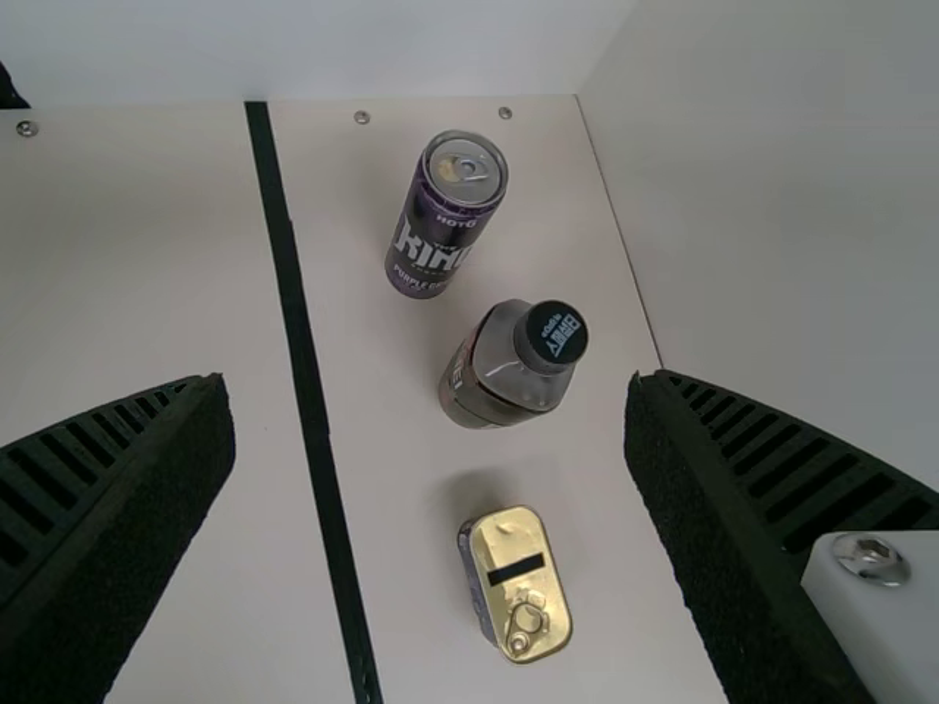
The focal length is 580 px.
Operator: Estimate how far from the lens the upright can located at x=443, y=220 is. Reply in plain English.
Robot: Looking through the camera, the upright can located at x=443, y=220 is about 0.360 m away.
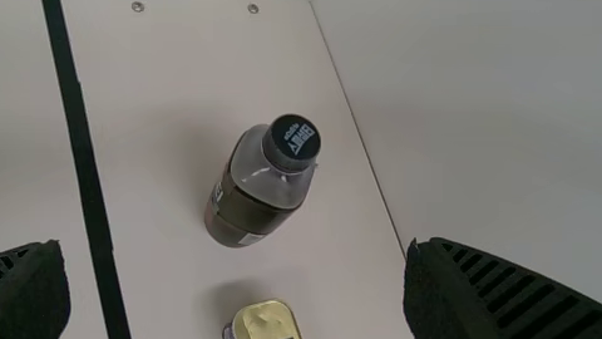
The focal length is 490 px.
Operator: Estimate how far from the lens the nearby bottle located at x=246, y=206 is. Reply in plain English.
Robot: Looking through the camera, the nearby bottle located at x=246, y=206 is about 0.391 m away.
